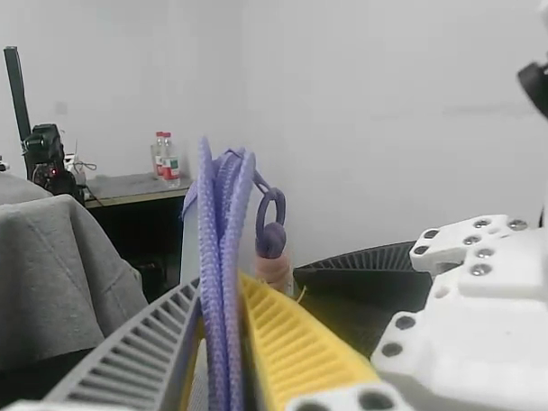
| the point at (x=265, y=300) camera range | 11.6 centimetres |
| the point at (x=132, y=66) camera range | 176.9 centimetres |
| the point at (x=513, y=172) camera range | 71.9 centimetres |
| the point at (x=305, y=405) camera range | 7.5 centimetres |
